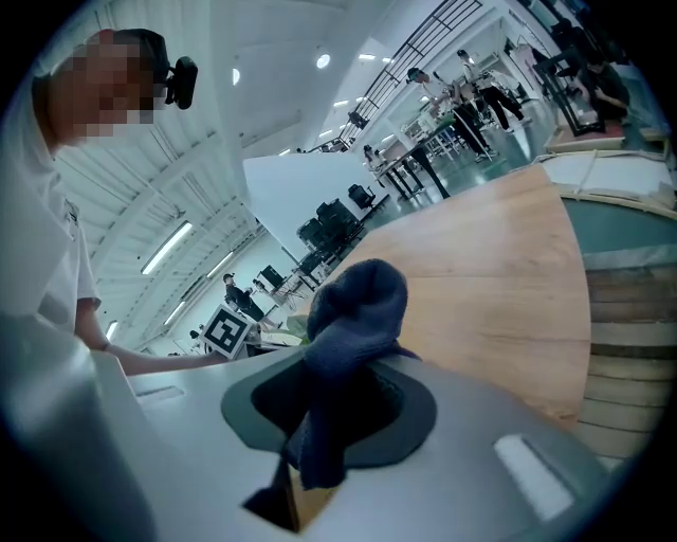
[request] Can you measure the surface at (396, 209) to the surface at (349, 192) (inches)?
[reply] 76.7 in
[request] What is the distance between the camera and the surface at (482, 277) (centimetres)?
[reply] 23.3 cm
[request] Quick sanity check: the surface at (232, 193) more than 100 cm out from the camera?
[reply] yes
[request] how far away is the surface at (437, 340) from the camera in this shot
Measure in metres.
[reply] 0.222 m
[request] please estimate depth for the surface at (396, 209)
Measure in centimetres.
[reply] 340.9 cm
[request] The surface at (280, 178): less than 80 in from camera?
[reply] no
